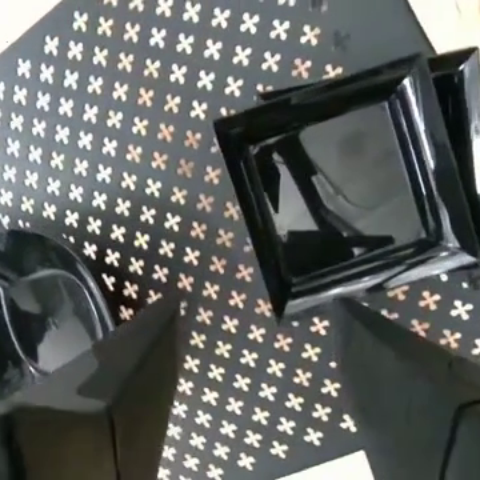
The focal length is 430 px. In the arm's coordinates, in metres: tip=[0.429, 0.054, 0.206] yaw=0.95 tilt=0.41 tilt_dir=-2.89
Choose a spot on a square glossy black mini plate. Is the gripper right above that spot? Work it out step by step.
Square glossy black mini plate: pixel (338, 151)
Where the gripper would land: (285, 297)
Gap right in the image ~ 0.014 m
Gap up in the image ~ 0.046 m
Image right, in the arm's axes = (cos(yaw), sin(yaw)) = (cos(0.95), sin(0.95)) = (0.582, 0.813)
Image up, in the arm's axes = (-sin(yaw), cos(yaw)) = (-0.813, 0.582)
Move = gap right * image right + gap up * image up = 0.014 * (0.582, 0.813) + 0.046 * (-0.813, 0.582) = (-0.029, 0.038) m
Target = tip + move = (0.429, 0.054) + (-0.029, 0.038) = (0.400, 0.092) m
Length of the move = sqrt((-0.029)**2 + 0.038**2) = 0.048 m
Lined up (within 0.02 m)? 0.048 >= 0.02, so no
